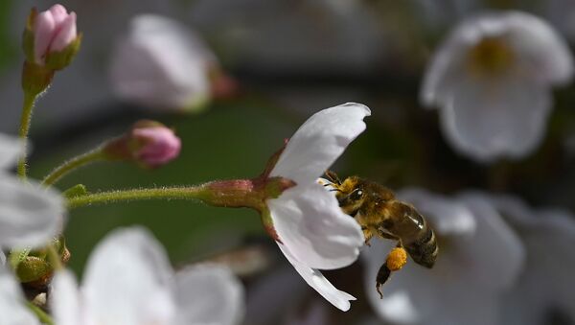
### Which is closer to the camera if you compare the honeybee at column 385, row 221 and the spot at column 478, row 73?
The honeybee at column 385, row 221 sits closer.

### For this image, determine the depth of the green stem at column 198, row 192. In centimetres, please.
15.8 centimetres, roughly.

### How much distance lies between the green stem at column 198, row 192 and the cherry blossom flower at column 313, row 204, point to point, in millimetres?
roughly 11 millimetres

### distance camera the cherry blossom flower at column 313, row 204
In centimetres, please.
Around 15.5 centimetres.

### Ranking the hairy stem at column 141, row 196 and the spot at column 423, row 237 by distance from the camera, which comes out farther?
The spot at column 423, row 237 is the farther one.

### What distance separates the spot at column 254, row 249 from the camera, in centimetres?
24.2 centimetres, roughly.

